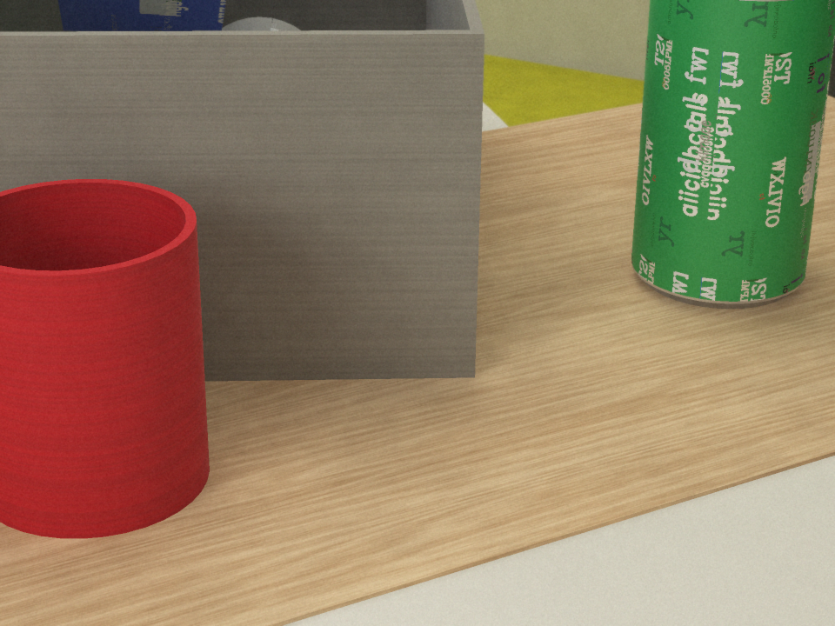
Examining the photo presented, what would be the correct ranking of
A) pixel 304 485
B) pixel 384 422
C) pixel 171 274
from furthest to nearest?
pixel 384 422, pixel 304 485, pixel 171 274

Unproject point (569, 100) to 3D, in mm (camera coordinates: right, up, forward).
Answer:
(303, 424, 3333)

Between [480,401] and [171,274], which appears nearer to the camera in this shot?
[171,274]

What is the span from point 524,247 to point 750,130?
11.8 cm

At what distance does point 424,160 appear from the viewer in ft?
1.744

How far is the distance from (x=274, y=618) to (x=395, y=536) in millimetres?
51

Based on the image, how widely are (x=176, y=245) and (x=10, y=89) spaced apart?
0.096 m

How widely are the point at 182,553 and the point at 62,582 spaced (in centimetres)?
3.4

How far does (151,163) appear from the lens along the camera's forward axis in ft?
1.731

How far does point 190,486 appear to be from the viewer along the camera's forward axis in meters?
0.492

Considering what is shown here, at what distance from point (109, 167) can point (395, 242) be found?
94mm

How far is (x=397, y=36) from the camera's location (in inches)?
20.21

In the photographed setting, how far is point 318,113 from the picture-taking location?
0.523 meters

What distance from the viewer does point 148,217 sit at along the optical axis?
1.641 feet

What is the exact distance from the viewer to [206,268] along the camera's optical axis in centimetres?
54.4

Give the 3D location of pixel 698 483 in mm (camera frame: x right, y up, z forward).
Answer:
(85, -52, 507)

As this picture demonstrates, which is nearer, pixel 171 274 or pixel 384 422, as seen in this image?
pixel 171 274

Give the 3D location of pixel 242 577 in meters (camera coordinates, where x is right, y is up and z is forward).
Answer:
(-0.048, -0.073, 0.460)

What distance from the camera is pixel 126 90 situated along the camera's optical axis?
517mm

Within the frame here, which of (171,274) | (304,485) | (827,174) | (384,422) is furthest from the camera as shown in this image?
(827,174)

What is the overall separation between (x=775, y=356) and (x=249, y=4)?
1.033 ft

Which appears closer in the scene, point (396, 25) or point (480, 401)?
point (480, 401)

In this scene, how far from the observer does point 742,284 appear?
60.8 centimetres
